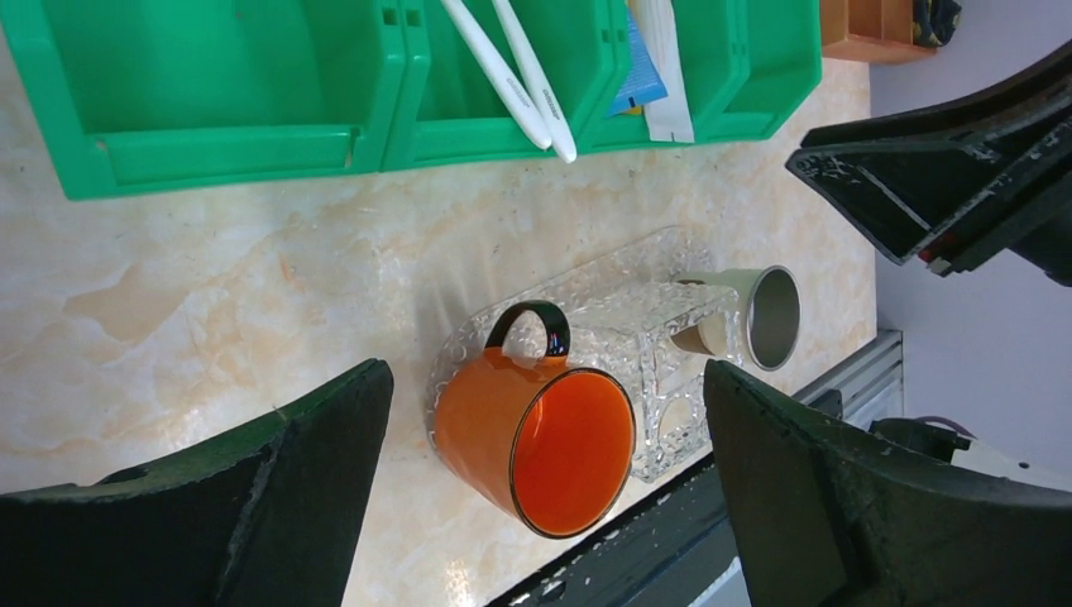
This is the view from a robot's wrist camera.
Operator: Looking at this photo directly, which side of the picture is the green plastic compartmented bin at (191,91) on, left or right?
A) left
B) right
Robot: A
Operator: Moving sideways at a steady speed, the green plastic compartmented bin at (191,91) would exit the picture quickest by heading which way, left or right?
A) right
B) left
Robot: B
